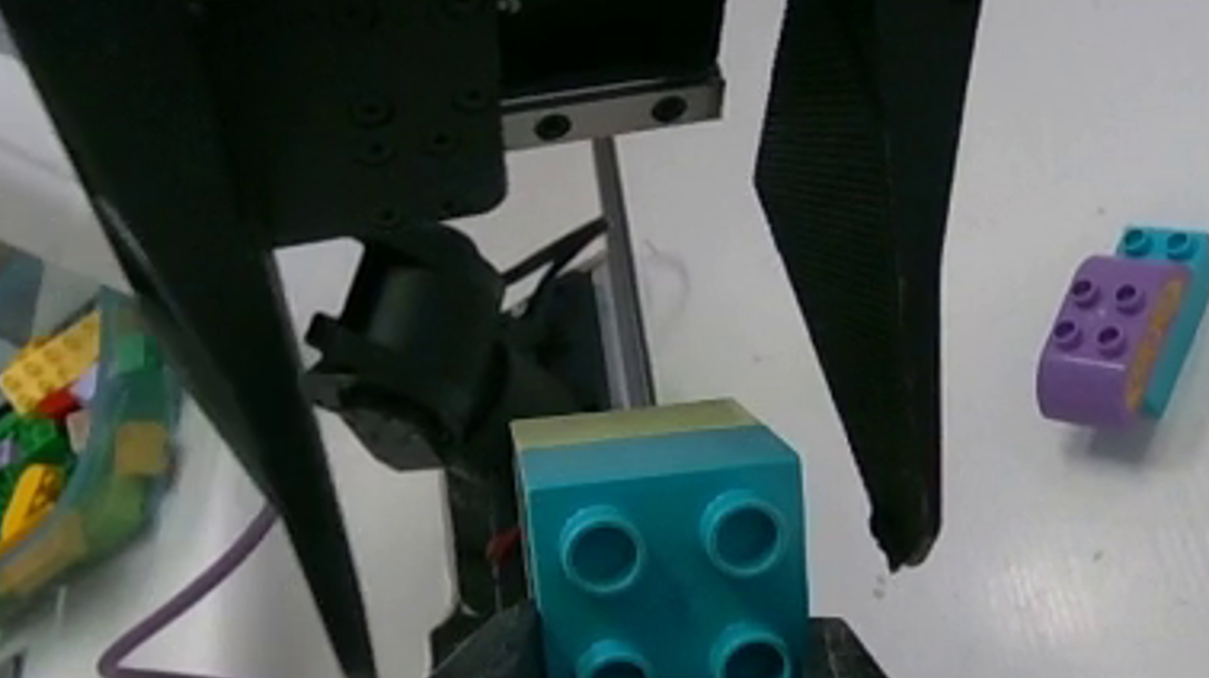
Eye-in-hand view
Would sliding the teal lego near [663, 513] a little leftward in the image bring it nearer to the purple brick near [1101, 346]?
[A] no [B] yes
[A] no

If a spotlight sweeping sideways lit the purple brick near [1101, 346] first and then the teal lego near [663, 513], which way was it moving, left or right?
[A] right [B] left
[B] left

